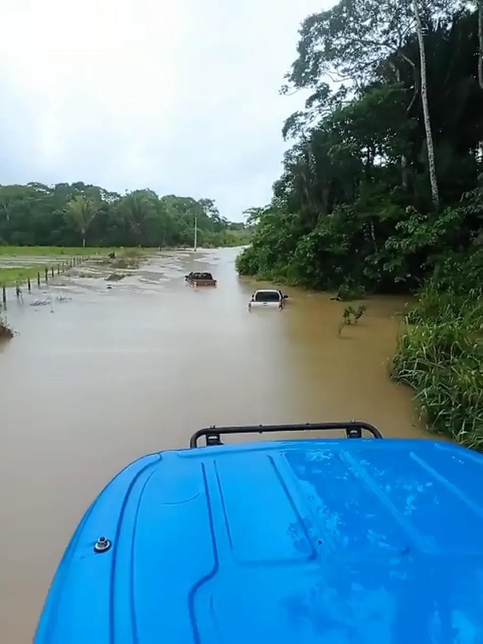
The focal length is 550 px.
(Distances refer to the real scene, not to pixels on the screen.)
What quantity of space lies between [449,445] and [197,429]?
4.21 m

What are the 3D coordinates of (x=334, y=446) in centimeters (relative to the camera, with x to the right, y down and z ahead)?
(37, 50, 220)

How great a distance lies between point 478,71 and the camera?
62.0ft

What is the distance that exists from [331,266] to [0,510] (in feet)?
60.7

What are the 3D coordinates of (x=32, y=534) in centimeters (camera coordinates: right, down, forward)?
(-158, 160, 414)

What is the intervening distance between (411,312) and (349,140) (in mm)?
10261

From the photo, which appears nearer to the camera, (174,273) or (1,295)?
(1,295)

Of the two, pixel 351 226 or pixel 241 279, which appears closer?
pixel 351 226

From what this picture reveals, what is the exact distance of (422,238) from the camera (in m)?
16.6

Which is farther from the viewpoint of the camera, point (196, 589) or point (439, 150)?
point (439, 150)

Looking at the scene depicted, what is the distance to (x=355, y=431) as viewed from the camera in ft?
8.68

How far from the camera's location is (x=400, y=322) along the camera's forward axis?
13055mm

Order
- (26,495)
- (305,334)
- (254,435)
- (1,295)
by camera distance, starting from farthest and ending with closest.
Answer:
(1,295), (305,334), (254,435), (26,495)

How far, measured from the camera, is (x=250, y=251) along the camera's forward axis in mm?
35125

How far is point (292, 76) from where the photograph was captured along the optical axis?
21781 mm

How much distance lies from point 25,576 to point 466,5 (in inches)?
861

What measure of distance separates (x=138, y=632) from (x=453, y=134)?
874 inches

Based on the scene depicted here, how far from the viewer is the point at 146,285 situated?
1041 inches

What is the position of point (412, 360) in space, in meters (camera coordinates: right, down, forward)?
(2.53, 0.57, 8.14)

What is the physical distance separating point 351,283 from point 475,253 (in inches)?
225

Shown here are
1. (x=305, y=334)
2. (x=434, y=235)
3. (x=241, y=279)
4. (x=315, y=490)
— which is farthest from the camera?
(x=241, y=279)

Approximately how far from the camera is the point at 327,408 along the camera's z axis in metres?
7.14

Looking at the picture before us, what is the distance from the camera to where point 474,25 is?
1881 centimetres
